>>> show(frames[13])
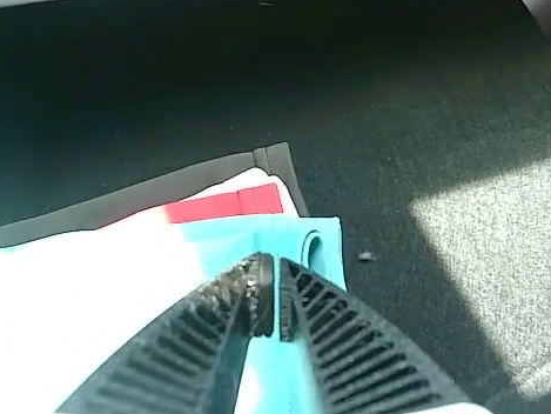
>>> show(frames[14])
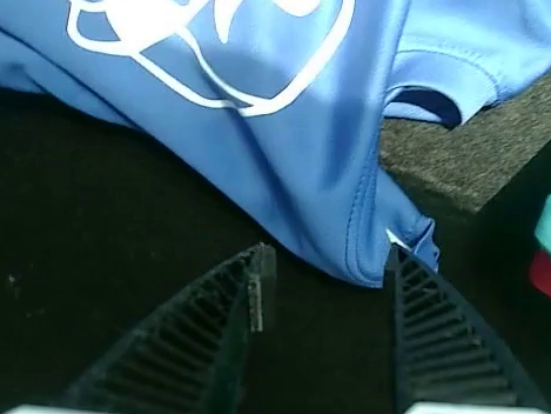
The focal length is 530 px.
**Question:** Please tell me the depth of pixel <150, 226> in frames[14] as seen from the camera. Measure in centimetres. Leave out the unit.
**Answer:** 25.3

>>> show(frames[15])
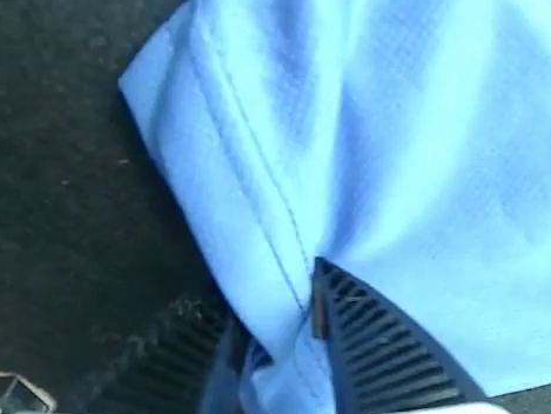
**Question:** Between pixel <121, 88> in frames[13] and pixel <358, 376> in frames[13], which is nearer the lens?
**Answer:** pixel <358, 376> in frames[13]

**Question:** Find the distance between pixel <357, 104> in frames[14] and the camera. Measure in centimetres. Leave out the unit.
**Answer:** 20.3

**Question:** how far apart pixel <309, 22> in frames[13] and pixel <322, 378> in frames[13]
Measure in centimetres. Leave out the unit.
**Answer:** 30.0

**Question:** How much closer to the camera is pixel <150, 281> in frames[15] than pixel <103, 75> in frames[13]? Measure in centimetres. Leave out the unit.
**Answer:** 18.7

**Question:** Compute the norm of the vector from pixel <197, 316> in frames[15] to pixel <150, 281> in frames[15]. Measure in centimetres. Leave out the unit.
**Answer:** 2.7

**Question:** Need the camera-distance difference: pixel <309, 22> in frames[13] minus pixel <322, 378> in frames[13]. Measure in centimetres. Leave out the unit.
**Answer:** 25.7

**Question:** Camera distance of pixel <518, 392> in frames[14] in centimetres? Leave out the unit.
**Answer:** 8.7

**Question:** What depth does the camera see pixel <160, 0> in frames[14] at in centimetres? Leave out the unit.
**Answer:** 18.8

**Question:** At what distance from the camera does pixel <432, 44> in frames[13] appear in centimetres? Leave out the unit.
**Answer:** 36.1

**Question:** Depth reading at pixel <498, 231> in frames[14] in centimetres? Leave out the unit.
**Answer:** 25.1

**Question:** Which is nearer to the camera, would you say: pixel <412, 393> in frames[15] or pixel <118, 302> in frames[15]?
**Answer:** pixel <412, 393> in frames[15]

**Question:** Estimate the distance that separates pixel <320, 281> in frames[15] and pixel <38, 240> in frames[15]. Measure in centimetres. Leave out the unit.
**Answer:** 6.4

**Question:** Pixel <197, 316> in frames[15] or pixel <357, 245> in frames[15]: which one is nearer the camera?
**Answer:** pixel <197, 316> in frames[15]

